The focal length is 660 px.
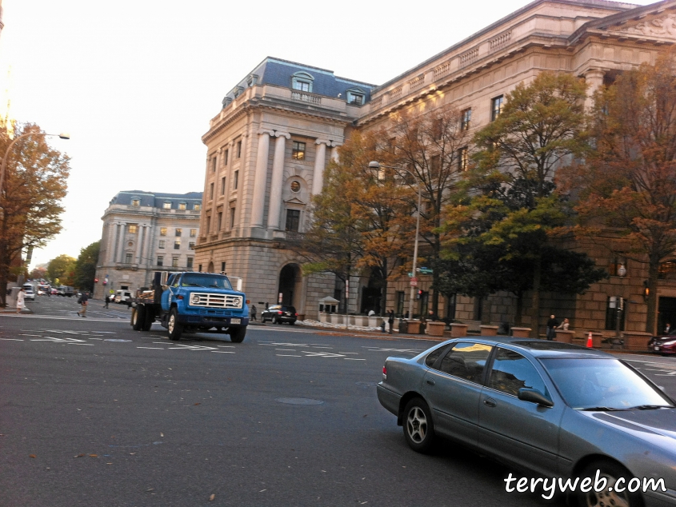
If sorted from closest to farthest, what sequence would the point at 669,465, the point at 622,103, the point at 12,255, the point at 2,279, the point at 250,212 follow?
the point at 669,465, the point at 622,103, the point at 2,279, the point at 12,255, the point at 250,212

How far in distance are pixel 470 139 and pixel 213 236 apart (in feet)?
115

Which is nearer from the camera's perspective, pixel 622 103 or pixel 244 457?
pixel 244 457

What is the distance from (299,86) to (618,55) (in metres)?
33.8

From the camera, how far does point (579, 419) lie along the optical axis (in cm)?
536

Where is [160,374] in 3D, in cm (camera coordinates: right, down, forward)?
(-338, 230, 1259)

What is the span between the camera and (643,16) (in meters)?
40.1

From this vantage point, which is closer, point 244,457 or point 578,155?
point 244,457

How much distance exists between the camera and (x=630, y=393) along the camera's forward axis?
5974mm

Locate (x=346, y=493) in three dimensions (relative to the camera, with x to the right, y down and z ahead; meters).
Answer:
(0.08, 2.06, 5.68)

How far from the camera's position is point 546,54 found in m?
42.1

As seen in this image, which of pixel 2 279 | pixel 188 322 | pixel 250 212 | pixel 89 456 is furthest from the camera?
pixel 250 212

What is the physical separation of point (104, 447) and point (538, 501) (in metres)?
4.26

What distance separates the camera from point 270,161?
62840 millimetres

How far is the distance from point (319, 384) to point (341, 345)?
12.9 metres

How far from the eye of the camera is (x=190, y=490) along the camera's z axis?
217 inches

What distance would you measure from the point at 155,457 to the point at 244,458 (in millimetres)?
866

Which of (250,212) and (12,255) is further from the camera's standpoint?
(250,212)

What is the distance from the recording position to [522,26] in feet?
142

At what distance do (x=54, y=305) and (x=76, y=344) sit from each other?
50.2 meters

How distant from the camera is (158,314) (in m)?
25.1

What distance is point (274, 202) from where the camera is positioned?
204 ft

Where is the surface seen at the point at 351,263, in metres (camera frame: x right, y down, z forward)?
(0.97, 0.71, 47.06)
